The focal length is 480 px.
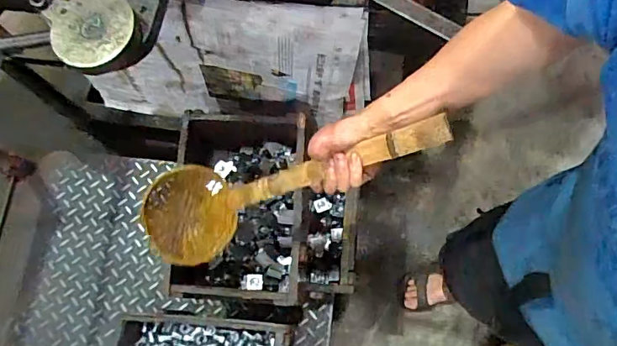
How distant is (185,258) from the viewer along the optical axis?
2.298 feet

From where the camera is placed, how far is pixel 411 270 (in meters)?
1.36

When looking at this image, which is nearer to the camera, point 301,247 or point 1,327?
point 301,247

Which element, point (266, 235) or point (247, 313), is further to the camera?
point (247, 313)

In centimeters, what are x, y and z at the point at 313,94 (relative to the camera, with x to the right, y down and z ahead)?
(0.9, -14.9, 90.3)

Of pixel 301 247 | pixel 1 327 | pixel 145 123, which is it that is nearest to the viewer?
pixel 301 247

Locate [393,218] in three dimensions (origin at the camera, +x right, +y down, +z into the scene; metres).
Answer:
(0.245, 0.132, 1.372)

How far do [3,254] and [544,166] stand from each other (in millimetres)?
1502

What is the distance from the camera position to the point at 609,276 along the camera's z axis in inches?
13.09

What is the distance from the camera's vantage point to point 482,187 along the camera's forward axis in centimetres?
141.2

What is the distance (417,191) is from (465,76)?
0.92 metres

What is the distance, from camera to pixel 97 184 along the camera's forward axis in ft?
4.02

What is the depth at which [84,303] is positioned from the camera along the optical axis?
114.4 centimetres

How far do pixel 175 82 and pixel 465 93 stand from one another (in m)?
0.65

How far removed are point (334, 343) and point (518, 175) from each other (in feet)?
2.39

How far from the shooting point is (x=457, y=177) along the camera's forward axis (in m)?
1.38

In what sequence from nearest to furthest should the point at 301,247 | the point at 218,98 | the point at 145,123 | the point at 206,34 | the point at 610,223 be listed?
the point at 610,223
the point at 206,34
the point at 301,247
the point at 218,98
the point at 145,123

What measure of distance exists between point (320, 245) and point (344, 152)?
531 mm

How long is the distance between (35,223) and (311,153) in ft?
3.20

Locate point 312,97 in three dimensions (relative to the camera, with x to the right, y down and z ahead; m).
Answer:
(0.007, -0.144, 0.915)

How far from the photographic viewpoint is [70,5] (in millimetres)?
558

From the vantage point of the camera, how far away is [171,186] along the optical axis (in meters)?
0.72
